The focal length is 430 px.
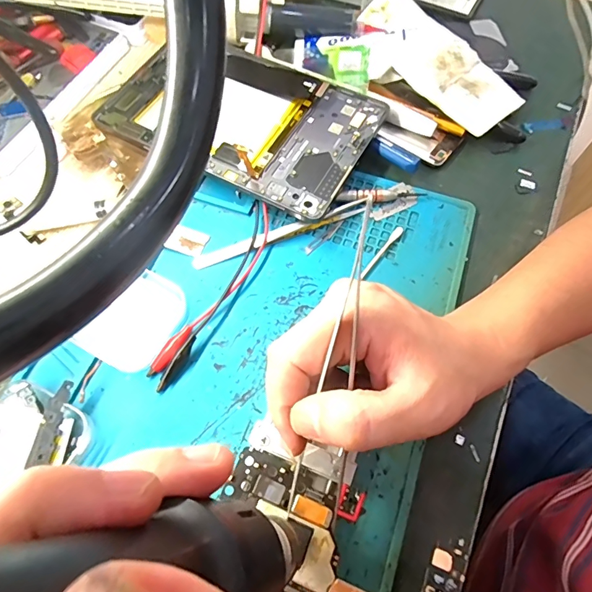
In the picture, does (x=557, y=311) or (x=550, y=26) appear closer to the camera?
(x=557, y=311)

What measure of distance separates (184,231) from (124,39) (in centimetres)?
23.1

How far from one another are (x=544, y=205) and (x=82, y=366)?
348mm

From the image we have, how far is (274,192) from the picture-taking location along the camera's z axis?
0.311 metres

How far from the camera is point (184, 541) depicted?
0.300 ft

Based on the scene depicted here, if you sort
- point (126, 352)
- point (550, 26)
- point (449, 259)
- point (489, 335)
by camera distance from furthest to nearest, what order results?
point (550, 26) → point (449, 259) → point (126, 352) → point (489, 335)

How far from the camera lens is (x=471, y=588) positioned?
35.2 centimetres

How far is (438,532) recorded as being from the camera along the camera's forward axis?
233mm

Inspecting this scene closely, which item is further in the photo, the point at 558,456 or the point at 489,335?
the point at 558,456

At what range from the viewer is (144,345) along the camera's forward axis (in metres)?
0.269

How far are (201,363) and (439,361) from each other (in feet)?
0.495

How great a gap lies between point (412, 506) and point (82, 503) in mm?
205

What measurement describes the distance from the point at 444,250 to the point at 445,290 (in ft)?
0.109

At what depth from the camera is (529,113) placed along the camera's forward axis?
0.363 m

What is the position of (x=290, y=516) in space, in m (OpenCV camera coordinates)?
(-0.003, 0.108, 0.209)

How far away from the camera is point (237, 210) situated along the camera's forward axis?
0.320 metres

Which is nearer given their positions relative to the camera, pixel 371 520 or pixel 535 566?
pixel 371 520

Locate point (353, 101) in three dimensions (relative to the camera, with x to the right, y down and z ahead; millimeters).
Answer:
(47, -159, 348)

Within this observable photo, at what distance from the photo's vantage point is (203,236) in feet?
1.023

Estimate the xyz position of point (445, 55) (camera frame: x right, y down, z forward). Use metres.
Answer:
(0.125, -0.202, 0.357)

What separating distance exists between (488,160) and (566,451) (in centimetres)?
32.7

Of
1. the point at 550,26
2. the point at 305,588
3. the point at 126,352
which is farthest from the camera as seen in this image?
the point at 550,26

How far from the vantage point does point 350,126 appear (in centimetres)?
33.6
